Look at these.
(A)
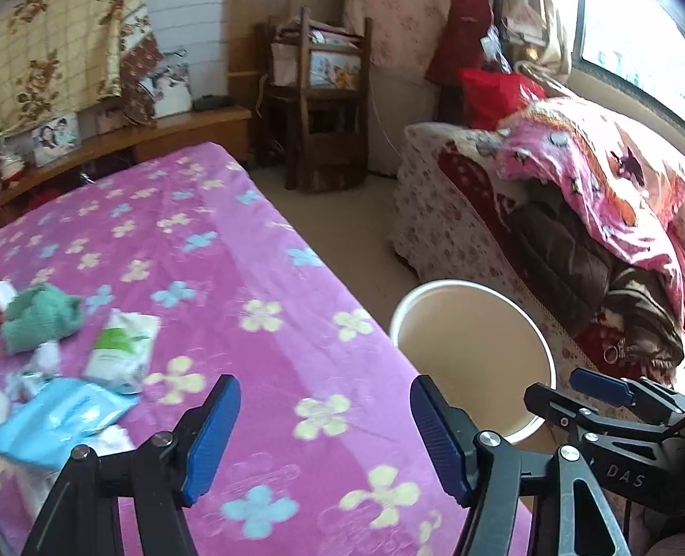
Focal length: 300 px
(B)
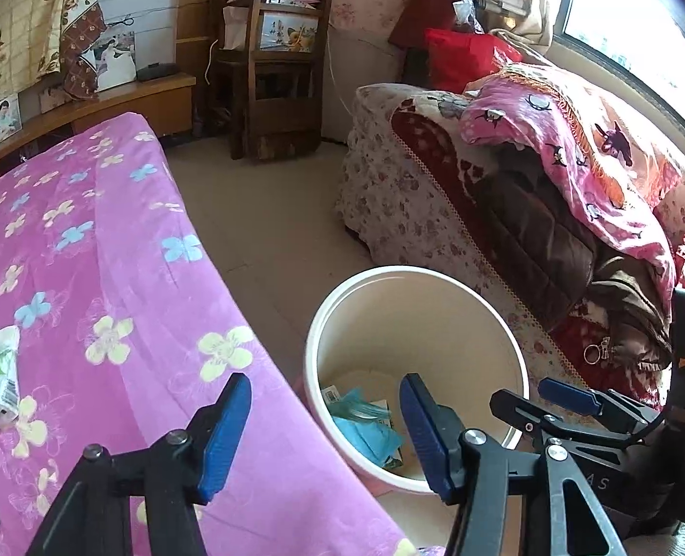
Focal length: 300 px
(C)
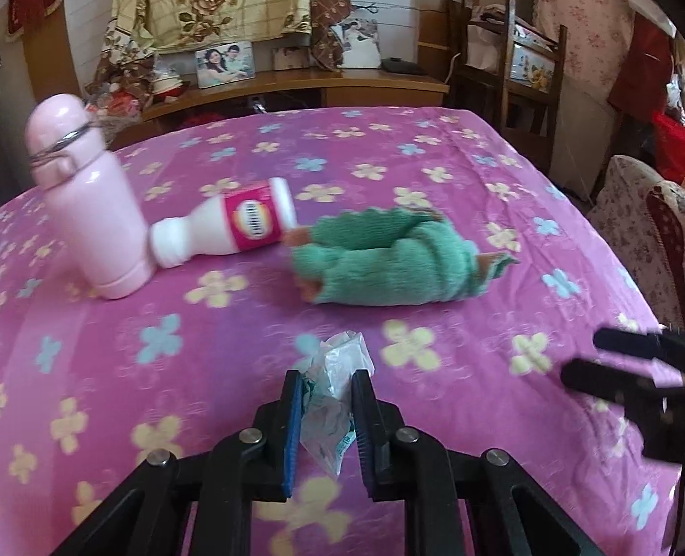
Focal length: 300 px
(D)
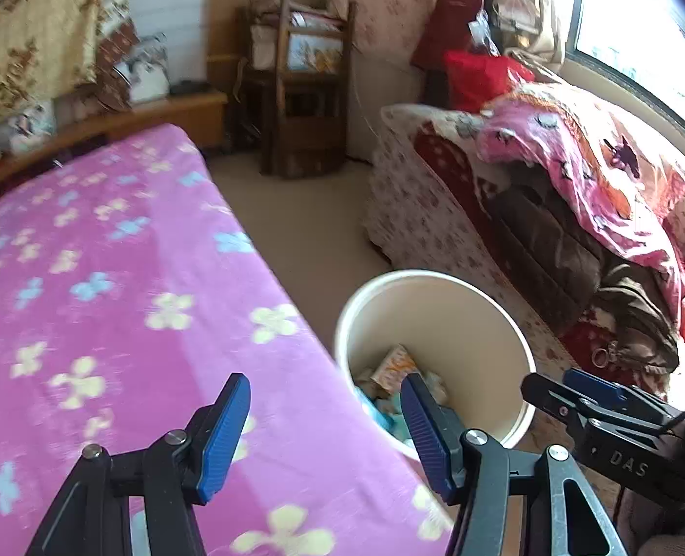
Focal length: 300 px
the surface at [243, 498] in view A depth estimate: 14.0 cm.
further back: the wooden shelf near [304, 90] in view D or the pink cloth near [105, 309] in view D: The wooden shelf.
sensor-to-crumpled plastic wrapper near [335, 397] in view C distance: 10.8 cm.
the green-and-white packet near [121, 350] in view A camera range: 18.3 cm.
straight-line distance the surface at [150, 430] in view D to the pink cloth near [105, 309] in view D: 11.5 cm.
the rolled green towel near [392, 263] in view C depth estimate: 16.8 cm.
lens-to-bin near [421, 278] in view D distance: 40.0 cm.
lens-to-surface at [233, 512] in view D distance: 11.2 cm.
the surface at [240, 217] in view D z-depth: 106.3 cm.
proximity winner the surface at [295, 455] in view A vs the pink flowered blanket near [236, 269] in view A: The surface at [295, 455] in view A.
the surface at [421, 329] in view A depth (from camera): 48.4 cm.
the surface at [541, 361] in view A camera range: 37.0 cm.
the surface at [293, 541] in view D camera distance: 10.7 cm.
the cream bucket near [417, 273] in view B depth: 36.8 cm.
